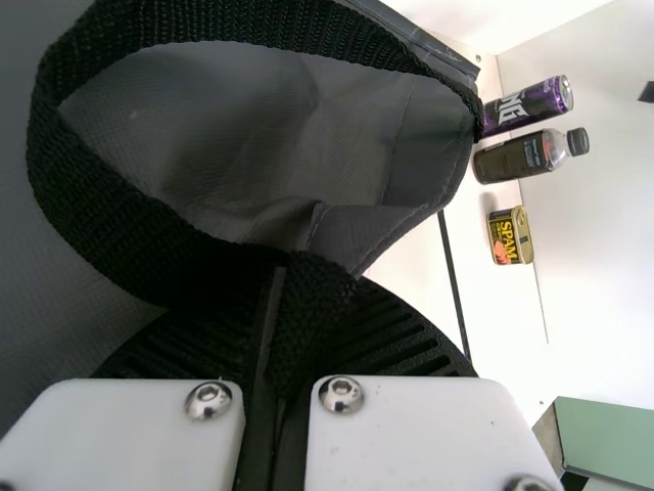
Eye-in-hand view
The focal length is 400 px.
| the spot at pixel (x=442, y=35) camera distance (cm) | 66.6 |
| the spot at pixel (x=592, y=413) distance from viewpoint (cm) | 227.2 |
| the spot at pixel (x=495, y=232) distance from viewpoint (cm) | 67.3 |
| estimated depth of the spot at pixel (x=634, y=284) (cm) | 68.3 |
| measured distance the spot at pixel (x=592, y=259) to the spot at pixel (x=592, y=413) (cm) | 210.0 |
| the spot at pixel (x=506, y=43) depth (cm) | 75.7 |
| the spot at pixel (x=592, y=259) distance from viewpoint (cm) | 72.6 |
